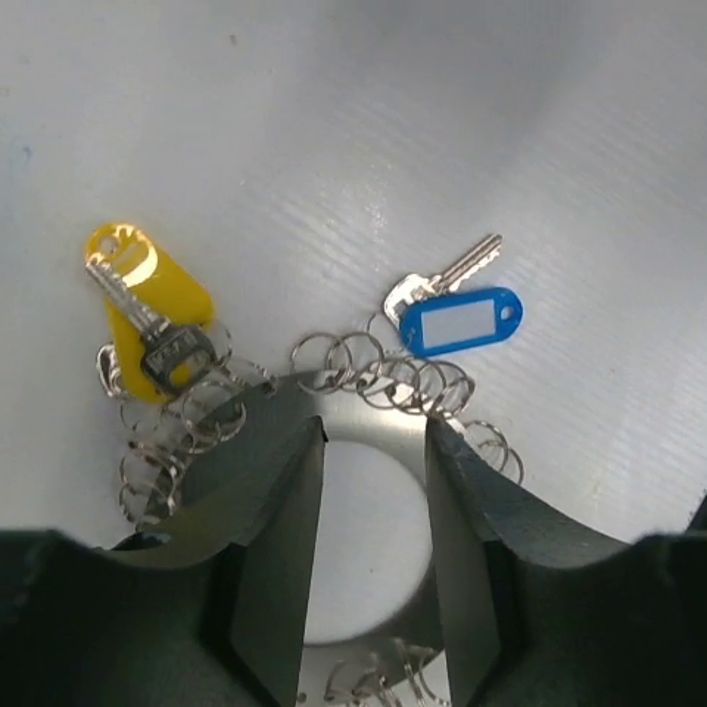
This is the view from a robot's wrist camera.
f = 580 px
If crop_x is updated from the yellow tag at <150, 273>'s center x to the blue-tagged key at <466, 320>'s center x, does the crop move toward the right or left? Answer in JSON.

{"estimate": "right"}

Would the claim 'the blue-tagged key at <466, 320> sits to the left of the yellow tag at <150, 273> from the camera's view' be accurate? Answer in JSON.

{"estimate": "no"}

